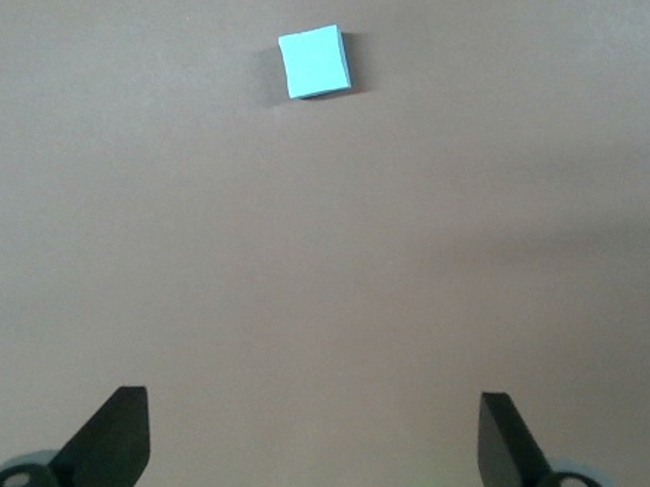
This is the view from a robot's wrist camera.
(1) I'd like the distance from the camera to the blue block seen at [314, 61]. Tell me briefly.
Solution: 532 mm.
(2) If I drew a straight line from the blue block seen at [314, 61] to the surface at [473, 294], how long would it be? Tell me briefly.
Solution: 314 mm or so.
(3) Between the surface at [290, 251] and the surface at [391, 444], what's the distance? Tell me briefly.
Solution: 268 mm or so.
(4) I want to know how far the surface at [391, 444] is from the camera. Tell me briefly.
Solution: Approximately 694 mm.
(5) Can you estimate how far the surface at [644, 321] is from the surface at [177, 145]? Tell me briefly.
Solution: Best guess: 565 mm.
